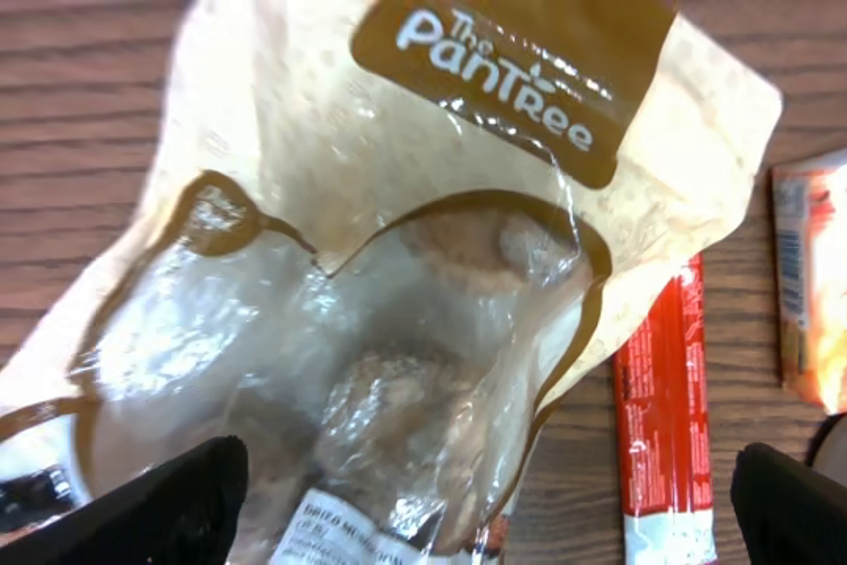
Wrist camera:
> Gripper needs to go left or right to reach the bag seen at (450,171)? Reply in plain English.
With respect to the fingers, the bag seen at (450,171) is located on the left.
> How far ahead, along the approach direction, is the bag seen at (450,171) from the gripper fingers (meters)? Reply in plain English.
In the gripper's forward direction, the gap from the tips to the bag seen at (450,171) measures 0.052 m.
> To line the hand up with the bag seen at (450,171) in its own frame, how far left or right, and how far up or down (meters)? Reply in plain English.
The sideways and vertical offset from the gripper's axis to the bag seen at (450,171) is 0.010 m to the left and 0.044 m up.
